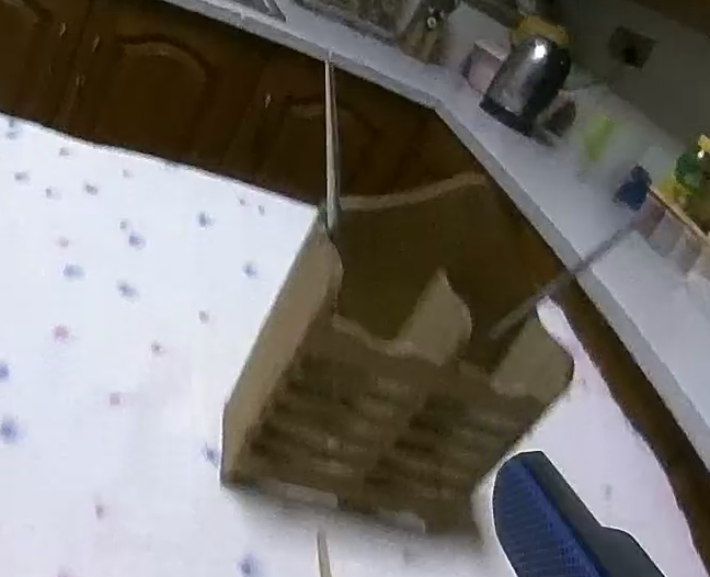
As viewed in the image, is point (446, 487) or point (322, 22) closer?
point (446, 487)

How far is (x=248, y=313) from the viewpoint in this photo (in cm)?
48.9

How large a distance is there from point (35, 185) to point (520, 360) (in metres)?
0.377

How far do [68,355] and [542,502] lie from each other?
1.075ft

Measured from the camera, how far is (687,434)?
65.5 cm

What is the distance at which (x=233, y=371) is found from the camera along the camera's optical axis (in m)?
0.429

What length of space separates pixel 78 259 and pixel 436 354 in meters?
0.261

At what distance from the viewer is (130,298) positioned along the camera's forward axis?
1.428ft

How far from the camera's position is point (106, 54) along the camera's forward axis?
3.870 feet

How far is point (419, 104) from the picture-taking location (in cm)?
140.6

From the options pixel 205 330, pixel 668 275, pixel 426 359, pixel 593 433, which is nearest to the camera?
pixel 426 359

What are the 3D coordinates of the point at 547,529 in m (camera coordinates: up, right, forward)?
(-0.036, 0.030, 0.095)

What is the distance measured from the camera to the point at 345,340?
12.13 inches

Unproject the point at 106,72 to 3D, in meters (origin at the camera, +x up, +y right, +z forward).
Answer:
(0.422, -0.473, 1.203)

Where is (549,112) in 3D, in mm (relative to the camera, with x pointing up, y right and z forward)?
(478, 554, 1786)

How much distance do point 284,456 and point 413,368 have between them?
8.6cm

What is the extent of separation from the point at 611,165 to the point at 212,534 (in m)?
1.285

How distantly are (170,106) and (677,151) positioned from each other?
3.819 ft

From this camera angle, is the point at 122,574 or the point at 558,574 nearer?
the point at 558,574

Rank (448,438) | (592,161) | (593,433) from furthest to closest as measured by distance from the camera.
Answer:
(592,161) > (593,433) > (448,438)

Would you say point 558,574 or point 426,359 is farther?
point 426,359

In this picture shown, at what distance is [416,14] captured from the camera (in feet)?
5.511

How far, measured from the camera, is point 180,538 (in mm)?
307
